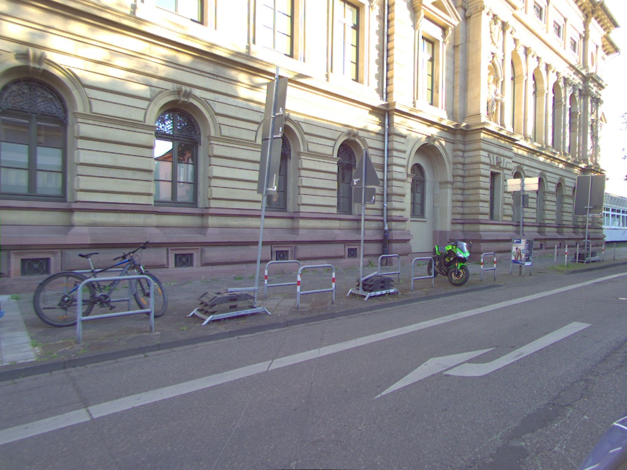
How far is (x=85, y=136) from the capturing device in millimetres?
8231

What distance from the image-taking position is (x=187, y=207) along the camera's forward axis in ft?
32.7

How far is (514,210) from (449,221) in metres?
4.27

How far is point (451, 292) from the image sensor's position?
9323mm

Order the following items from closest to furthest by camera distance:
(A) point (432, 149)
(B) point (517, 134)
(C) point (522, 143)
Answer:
(A) point (432, 149)
(B) point (517, 134)
(C) point (522, 143)

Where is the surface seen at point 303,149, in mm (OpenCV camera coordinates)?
(-315, -2547, 11980)

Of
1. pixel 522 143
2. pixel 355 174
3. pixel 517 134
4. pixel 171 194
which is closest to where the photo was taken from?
pixel 355 174

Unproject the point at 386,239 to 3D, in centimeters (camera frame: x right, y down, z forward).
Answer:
(266, 15, 1415)

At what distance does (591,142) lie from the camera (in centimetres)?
2686

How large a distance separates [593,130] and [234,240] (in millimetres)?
29144

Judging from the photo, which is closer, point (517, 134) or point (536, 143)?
point (517, 134)

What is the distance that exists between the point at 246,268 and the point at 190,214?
2022mm

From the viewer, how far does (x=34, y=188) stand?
8.16 metres

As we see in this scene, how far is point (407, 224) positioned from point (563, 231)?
614 inches

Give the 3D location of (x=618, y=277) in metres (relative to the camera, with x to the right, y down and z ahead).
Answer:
(10.02, 1.34, 12.81)

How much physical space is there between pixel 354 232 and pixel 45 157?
9219 mm

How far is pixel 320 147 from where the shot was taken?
12462mm

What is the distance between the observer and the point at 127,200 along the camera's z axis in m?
8.81

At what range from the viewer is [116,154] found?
339 inches

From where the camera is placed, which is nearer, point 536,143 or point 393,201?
point 393,201

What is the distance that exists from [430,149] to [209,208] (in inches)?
419

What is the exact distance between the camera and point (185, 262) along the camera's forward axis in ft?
32.2
